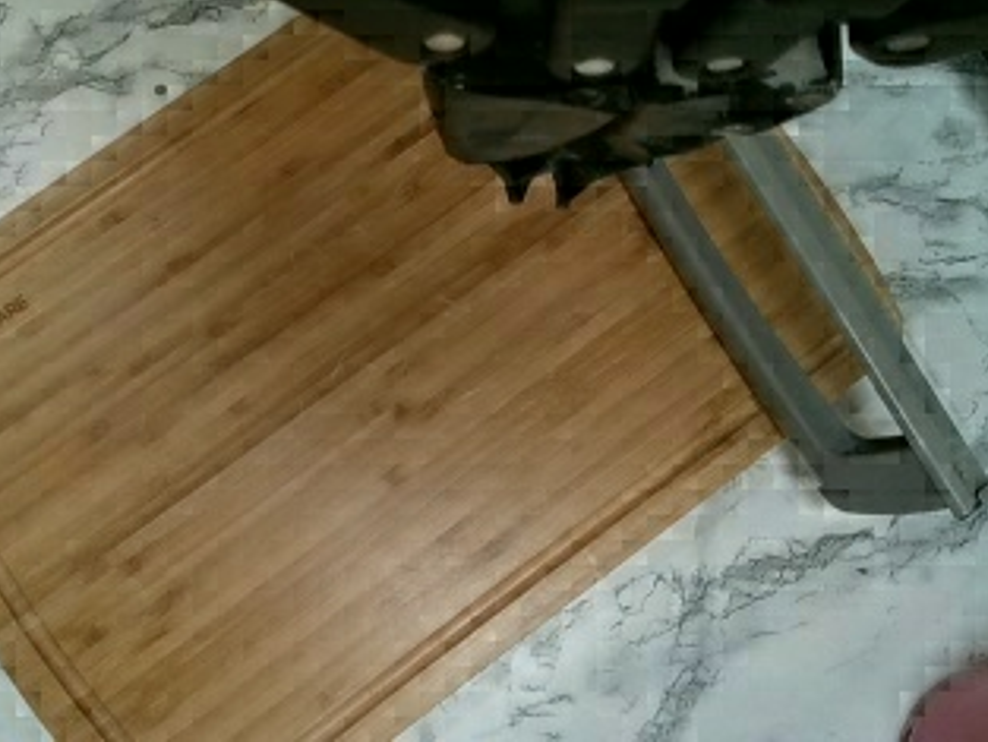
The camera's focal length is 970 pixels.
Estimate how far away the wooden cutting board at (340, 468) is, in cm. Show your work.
Real size ≈ 29.2 cm
Opposite edges: (117, 140), (476, 668)
Size in the image = √((476 - 117)² + (668 - 140)²) = 638 px
Distance from the camera = focal length · real size / size in the image = 970 · 29.2 / 638 = 44.4 cm
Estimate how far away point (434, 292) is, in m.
0.448
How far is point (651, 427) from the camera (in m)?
0.432
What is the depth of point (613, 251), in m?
0.448
